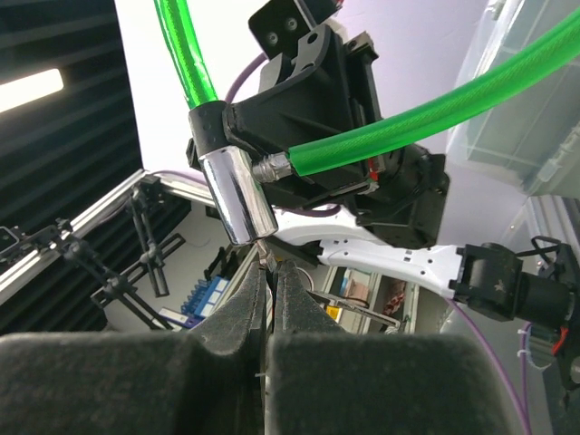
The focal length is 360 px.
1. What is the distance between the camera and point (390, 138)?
Roughly 12.0 centimeters.
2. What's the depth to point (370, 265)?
Roughly 51.1 centimeters.
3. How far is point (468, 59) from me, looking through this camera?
Roughly 56.6 centimeters.
